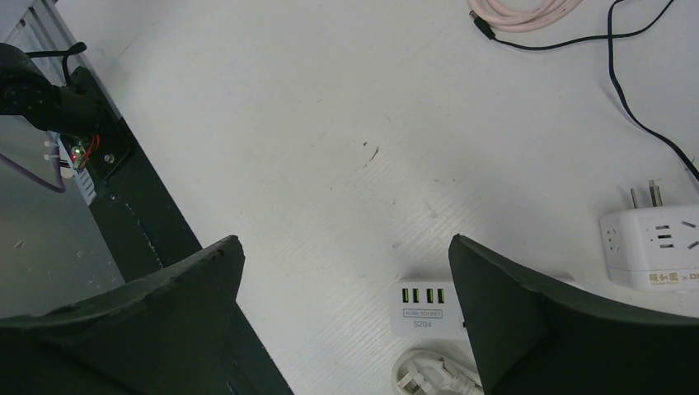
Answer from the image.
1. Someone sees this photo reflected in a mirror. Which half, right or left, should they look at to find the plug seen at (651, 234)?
left
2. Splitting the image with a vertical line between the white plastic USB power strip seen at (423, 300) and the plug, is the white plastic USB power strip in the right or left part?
left
